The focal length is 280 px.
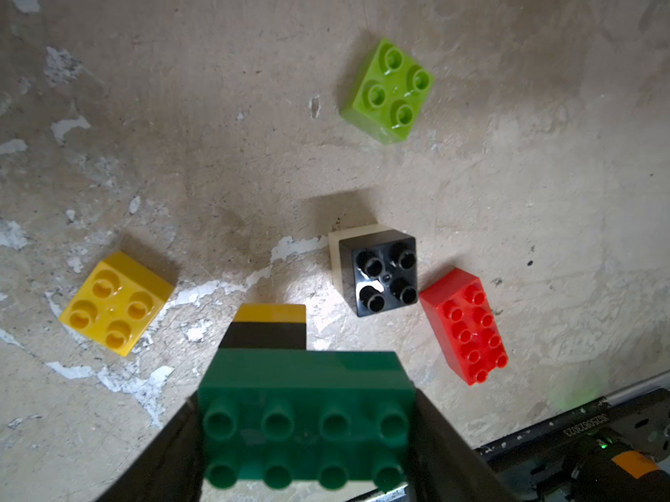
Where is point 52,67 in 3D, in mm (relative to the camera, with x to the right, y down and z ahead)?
(-120, -73, 107)

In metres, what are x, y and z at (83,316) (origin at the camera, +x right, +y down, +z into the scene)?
(-0.111, 0.027, 0.114)

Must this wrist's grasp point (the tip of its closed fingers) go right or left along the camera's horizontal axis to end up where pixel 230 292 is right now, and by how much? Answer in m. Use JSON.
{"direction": "left", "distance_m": 0.050}

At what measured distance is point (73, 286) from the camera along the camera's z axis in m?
0.127

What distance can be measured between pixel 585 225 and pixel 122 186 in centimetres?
29.5

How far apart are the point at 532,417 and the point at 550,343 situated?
0.209ft

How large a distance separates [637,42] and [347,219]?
216 millimetres

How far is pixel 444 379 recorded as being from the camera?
213mm

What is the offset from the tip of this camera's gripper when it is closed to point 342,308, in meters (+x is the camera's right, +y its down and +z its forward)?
(0.012, -0.016, 0.079)

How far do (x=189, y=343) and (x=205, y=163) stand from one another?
92 millimetres

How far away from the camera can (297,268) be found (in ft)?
0.524

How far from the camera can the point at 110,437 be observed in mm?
149

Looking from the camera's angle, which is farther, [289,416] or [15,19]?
[15,19]

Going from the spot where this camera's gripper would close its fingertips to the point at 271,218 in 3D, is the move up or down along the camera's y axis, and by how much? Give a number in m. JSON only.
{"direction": "up", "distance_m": 0.065}

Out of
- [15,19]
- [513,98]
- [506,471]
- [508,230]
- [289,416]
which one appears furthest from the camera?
[506,471]

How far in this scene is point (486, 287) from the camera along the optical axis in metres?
0.205

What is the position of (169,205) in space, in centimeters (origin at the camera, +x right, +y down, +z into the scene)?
(-8.3, -2.1, 13.3)

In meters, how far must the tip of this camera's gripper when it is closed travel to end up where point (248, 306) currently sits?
0.052

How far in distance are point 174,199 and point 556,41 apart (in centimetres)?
23.4

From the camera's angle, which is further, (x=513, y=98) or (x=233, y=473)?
(x=513, y=98)

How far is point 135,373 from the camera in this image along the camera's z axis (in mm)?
145

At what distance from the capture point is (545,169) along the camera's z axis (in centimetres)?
19.7

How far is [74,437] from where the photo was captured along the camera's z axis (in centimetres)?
14.3

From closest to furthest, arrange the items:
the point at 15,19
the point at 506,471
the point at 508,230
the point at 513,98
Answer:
the point at 15,19 → the point at 513,98 → the point at 508,230 → the point at 506,471

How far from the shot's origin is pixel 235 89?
0.429 feet
